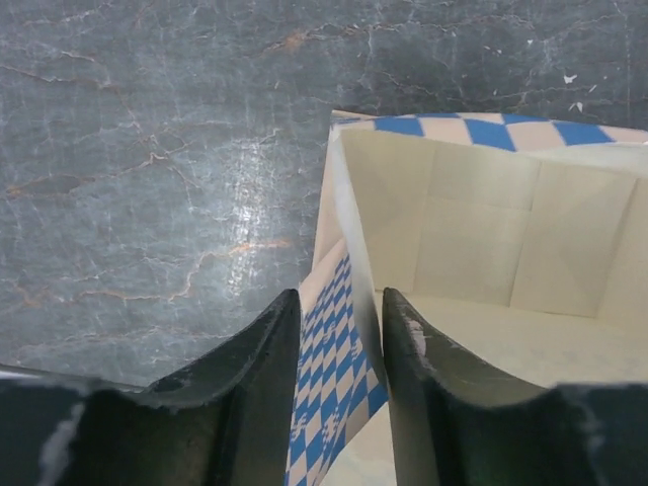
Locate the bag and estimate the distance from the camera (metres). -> 515,233, 0.38 meters
